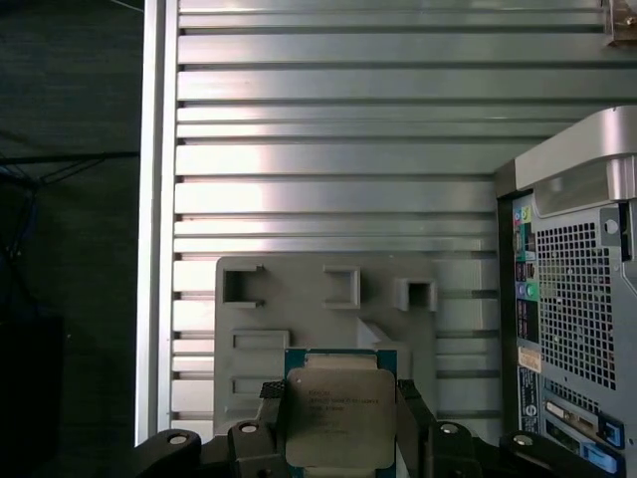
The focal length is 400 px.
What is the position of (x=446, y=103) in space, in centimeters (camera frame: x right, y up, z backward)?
(13.6, 14.6, -41.1)

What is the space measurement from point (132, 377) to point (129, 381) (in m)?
0.01

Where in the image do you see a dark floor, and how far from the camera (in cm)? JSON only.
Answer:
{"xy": [70, 199], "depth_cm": 125.7}

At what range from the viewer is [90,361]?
121.2cm

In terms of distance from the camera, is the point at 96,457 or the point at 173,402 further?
the point at 96,457

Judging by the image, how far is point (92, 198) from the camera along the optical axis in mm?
1258

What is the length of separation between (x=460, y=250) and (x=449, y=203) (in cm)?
4.9

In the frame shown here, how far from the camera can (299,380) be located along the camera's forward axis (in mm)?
153

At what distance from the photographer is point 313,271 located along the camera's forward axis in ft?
1.29

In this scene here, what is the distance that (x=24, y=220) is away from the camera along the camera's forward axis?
3.834ft

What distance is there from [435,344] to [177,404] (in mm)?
264

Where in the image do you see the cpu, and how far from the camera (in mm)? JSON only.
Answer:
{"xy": [337, 429], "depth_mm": 151}

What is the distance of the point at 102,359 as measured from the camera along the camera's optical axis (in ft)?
3.98

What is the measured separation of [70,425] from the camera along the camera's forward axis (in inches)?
47.29

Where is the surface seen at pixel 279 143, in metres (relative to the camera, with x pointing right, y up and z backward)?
(-0.039, 0.103, -0.410)

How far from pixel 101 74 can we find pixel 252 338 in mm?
1306

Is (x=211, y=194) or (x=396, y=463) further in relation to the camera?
(x=211, y=194)

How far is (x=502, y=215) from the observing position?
38.4 cm

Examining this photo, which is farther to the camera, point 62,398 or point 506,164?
point 62,398
